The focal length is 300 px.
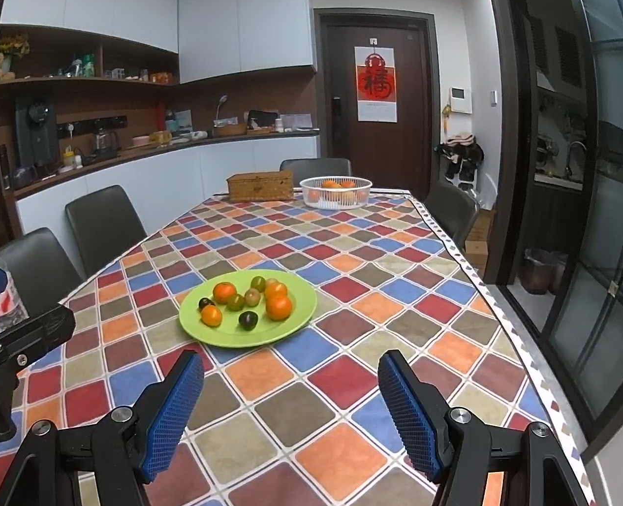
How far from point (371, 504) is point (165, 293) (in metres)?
0.500

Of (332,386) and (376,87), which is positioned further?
(376,87)

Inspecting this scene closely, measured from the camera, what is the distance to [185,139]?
6.886 feet

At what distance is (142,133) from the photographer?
197.2 centimetres

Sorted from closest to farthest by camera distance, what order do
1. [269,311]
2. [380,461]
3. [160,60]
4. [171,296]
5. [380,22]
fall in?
[380,461] < [269,311] < [171,296] < [160,60] < [380,22]

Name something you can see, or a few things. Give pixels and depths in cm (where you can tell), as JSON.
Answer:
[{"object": "white basket", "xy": [336, 193], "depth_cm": 97.2}, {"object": "green plate", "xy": [301, 321], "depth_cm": 41.8}, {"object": "water bottle", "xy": [5, 307]}]

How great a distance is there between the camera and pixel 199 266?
640mm

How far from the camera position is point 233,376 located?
34.5cm

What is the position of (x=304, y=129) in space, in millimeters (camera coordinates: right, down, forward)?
(-45, -958, 2215)

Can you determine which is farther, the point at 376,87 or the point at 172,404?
the point at 376,87

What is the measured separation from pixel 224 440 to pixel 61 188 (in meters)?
1.216

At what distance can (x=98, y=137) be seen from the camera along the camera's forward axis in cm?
141.1

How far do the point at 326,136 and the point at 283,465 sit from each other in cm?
234.8

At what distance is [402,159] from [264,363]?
2.457 m

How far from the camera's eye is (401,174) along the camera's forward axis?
8.268 ft

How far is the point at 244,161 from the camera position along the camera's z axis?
2135 mm

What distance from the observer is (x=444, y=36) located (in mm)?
1835

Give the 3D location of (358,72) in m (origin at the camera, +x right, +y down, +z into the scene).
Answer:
(0.413, -1.513, 2.207)
